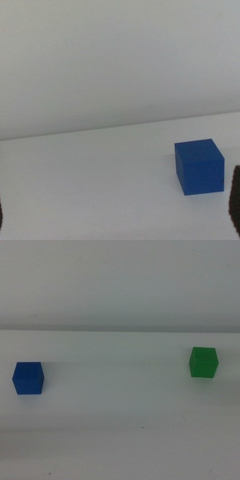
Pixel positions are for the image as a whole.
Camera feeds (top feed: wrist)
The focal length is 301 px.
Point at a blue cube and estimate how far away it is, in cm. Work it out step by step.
Pixel: (199, 167)
Edges: (197, 140), (203, 193)
Size in pixels = √((203 − 197)² + (193 − 140)²) = 53 px
Actual size ≈ 6.8 cm
Distance = focal length × actual size / size in pixels = 301 × 6.8 / 53 = 38.6 cm
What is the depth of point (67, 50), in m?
0.58
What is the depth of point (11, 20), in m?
0.56
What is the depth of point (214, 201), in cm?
37.6
